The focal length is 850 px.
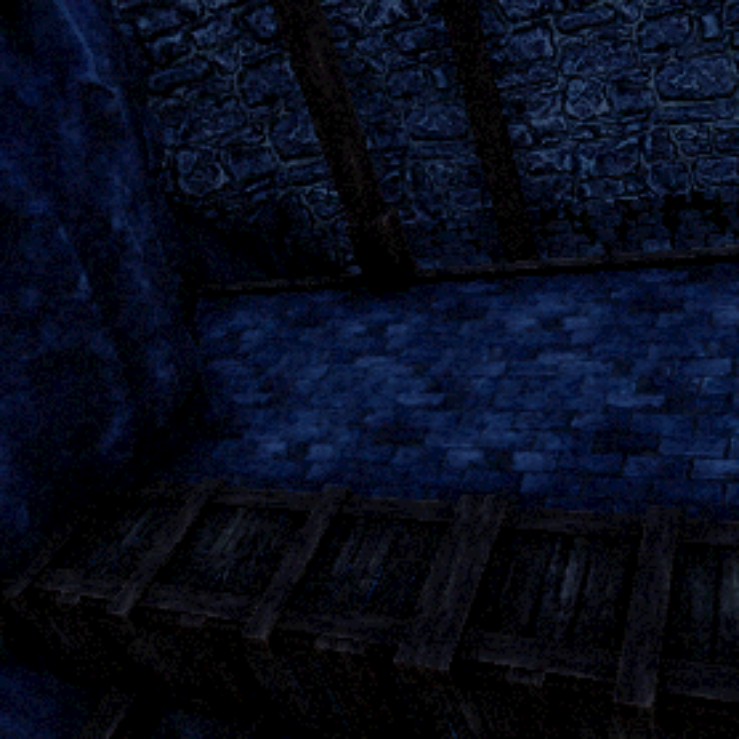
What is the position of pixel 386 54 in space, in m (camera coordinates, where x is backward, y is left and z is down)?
(-9.93, -0.21, -3.82)

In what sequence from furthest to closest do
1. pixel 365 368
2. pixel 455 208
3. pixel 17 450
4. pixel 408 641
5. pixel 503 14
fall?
pixel 455 208 → pixel 503 14 → pixel 365 368 → pixel 17 450 → pixel 408 641

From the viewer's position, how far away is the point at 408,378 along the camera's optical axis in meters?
6.43

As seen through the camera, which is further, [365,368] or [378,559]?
[365,368]

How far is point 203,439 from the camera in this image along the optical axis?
6609mm

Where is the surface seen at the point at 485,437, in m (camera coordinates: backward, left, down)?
(-5.61, -0.75, 0.41)

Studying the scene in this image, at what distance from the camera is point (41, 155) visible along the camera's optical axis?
19.7 feet

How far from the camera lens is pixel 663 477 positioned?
4.86 metres

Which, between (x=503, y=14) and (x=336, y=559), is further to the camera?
(x=503, y=14)

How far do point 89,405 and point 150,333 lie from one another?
69 centimetres

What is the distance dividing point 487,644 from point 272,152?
673 centimetres

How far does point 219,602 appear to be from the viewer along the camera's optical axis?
5.07 meters

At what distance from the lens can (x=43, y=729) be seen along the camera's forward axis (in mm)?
6526

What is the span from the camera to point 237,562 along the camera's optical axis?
5.35m

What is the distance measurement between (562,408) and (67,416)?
348 centimetres

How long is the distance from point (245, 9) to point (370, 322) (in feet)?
12.9

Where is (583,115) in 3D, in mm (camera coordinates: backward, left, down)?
(-9502, -2441, -2930)

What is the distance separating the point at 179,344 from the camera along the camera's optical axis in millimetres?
6706

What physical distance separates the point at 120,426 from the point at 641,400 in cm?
365

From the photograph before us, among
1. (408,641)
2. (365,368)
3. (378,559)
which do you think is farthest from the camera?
(365,368)

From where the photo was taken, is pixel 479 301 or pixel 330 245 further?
pixel 330 245

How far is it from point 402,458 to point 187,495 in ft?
5.07

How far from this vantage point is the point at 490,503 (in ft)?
16.4
